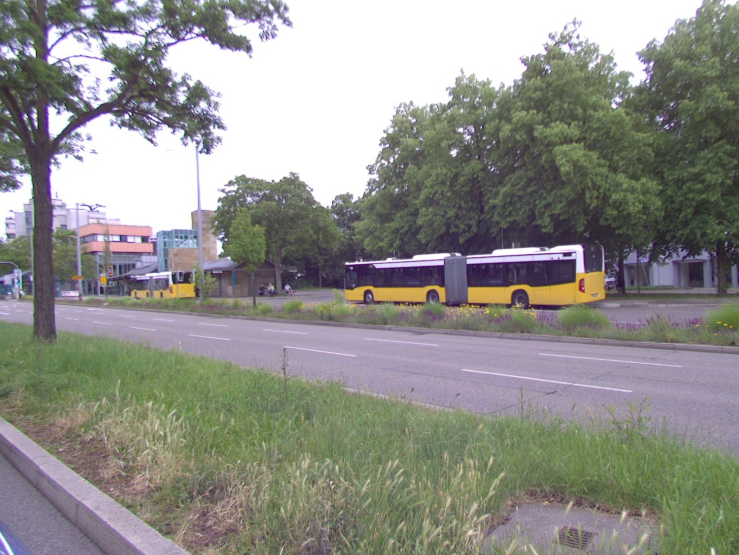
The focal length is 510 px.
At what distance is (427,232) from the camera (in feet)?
105

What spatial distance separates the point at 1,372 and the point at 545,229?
27111mm

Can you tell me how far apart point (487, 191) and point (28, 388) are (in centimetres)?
2781

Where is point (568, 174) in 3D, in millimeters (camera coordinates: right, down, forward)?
(9245, -4652, 23016)

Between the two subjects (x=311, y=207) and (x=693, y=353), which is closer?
(x=693, y=353)

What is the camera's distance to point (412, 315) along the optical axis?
19282 mm

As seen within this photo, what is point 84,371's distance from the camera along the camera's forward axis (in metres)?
8.11

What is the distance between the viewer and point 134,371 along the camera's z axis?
7.42 meters

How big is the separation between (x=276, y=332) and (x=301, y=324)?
408 cm

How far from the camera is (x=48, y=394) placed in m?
6.60

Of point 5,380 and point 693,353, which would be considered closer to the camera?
point 5,380

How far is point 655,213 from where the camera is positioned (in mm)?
24137

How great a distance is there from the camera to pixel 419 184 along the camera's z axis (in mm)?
35678

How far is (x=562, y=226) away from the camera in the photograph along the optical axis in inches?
1102

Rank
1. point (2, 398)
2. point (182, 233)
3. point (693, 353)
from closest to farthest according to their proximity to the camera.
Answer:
1. point (2, 398)
2. point (693, 353)
3. point (182, 233)

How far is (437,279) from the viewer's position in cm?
3145

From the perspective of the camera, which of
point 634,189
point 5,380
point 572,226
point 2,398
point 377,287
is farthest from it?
point 377,287

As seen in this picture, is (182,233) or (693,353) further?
(182,233)

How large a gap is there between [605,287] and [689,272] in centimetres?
3588

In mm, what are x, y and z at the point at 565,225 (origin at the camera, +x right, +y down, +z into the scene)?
(10716, -2792, 27117)

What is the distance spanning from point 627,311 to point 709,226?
698cm

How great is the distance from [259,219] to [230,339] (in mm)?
39163

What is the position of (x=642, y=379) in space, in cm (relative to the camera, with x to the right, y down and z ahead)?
(442, 160, 789)
